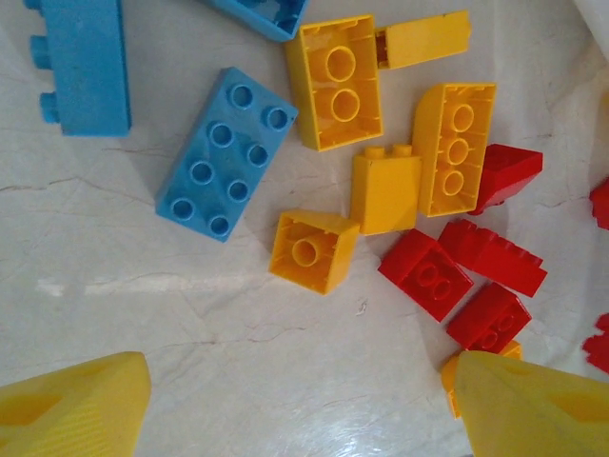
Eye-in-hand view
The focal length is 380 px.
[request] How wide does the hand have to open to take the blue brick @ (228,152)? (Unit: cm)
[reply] about 3.2 centimeters
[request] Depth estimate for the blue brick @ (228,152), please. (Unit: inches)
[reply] about 5.8 inches
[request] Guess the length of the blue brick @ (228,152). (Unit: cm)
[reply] about 6.2 centimeters
